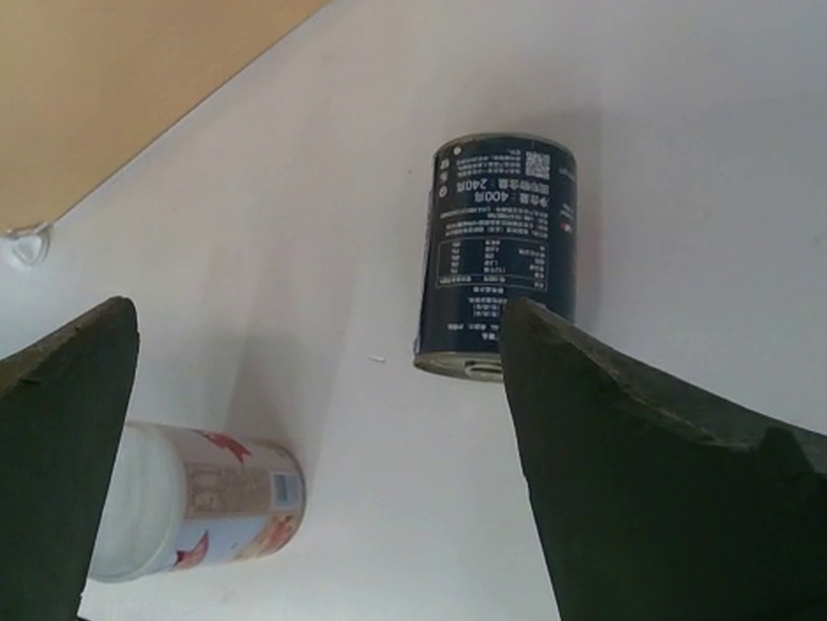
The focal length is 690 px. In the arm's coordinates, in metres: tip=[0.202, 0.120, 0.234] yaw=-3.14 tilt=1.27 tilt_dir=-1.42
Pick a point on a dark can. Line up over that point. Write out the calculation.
Dark can: at (505, 189)
Going straight down, the gripper lands at: (514, 405)
Offset right in the image ≈ 0.017 m
Offset up in the image ≈ 0.090 m
Image right, in the arm's axes = (cos(yaw), sin(yaw)) = (cos(-3.14), sin(-3.14)) = (-1.000, -0.002)
Image up, in the arm's axes = (-sin(yaw), cos(yaw)) = (0.002, -1.000)
Move = offset right · image right + offset up · image up = 0.017 · (-1.000, -0.002) + 0.090 · (0.002, -1.000) = (-0.017, -0.090) m
Goal = tip + move = (0.202, 0.120) + (-0.017, -0.090) = (0.185, 0.030) m
Distance to move = √((-0.017)² + (-0.090)²) = 0.092 m
Already lined up (within 0.02 m)? 0.092 ≥ 0.02, so no
